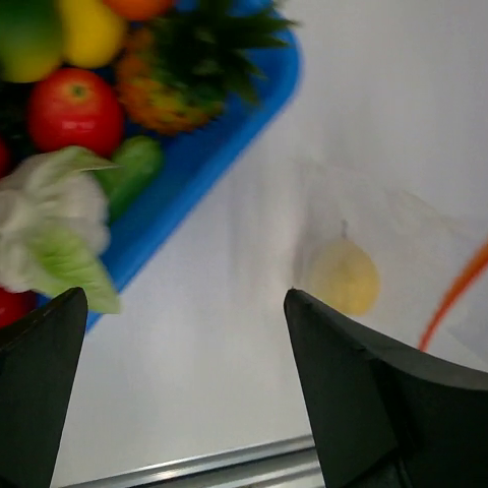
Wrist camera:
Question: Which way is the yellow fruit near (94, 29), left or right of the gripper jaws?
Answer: left

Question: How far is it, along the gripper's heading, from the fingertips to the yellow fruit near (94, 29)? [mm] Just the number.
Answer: 256

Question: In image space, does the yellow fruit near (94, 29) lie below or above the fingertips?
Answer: above

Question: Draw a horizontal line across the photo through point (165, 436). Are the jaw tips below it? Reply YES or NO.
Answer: NO

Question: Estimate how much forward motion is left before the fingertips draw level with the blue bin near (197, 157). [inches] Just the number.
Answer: 7.5

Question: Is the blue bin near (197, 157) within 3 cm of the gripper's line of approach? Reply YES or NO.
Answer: NO

